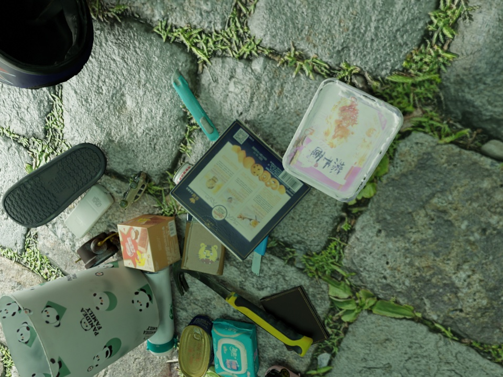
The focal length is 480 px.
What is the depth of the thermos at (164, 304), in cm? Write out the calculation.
Edges: (158, 271), (161, 355)
Physical span parallel to the image plane: about 18.7 cm
Apparent span = sqrt((161 - 158)^2 + (355 - 271)^2) = 84 px
Depth = focal length * physical span / apparent span = 480 * 18.7 / 84 = 106.9 cm
